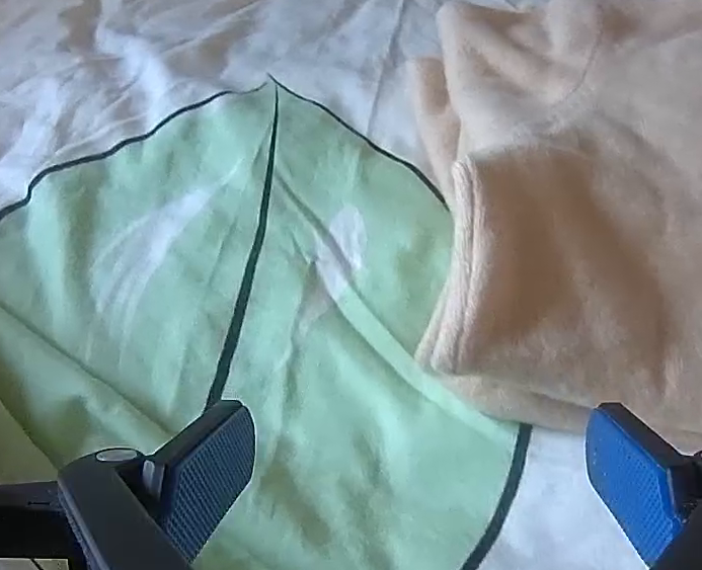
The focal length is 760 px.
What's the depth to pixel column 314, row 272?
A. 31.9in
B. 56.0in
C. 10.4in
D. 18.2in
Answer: C. 10.4in
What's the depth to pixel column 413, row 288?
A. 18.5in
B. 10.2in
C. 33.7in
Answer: B. 10.2in
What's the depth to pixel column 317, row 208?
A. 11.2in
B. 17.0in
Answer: A. 11.2in
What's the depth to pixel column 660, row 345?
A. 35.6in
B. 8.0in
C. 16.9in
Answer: B. 8.0in
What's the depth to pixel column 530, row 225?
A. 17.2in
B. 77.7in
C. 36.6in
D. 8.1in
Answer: D. 8.1in
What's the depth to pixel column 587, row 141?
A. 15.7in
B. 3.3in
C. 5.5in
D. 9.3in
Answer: D. 9.3in
